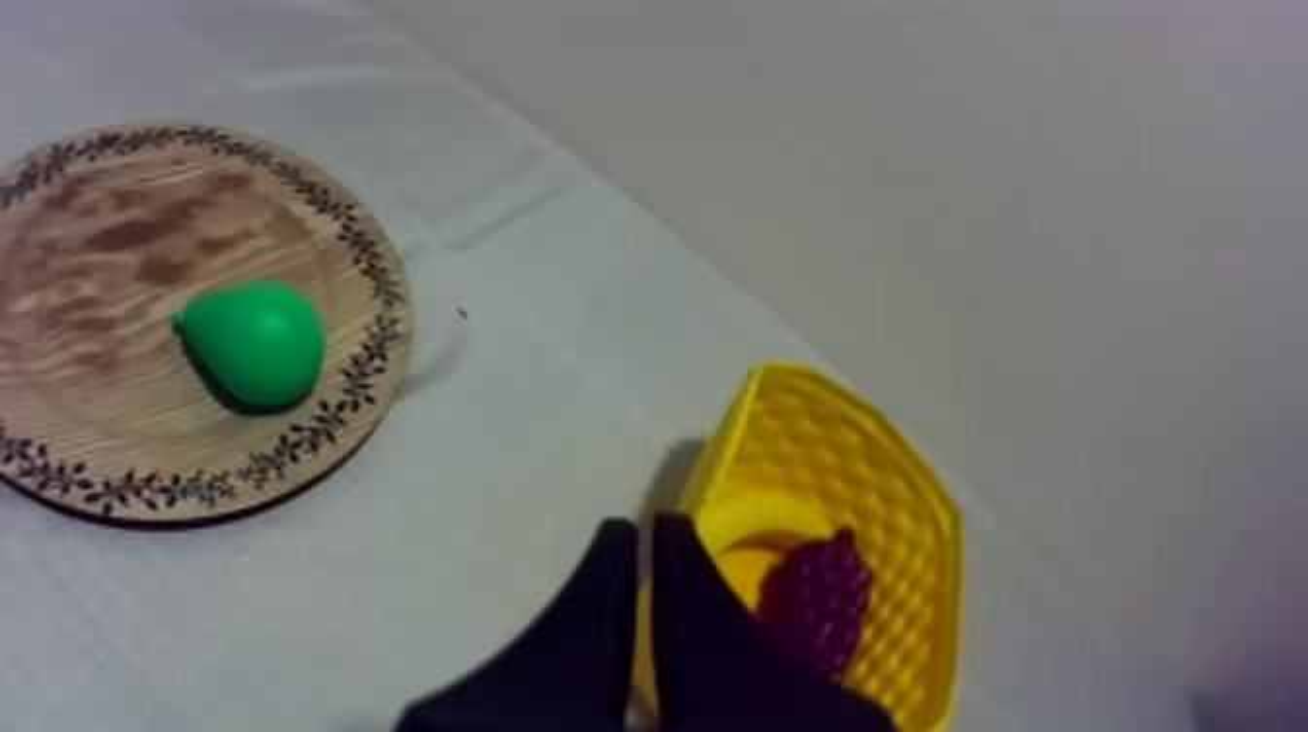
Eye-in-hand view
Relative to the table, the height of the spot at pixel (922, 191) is 6.6 inches.
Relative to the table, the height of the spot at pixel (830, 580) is 1.8 inches.
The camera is 13.5 inches above the table.
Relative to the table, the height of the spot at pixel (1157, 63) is 15.1 inches.
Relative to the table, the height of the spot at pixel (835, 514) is 1.3 inches.
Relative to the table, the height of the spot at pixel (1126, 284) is 9.3 inches.
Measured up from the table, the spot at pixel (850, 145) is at 6.2 inches.
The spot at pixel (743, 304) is 0.0 inches above the table.
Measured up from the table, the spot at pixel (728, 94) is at 5.0 inches.
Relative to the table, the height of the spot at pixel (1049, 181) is 9.8 inches.
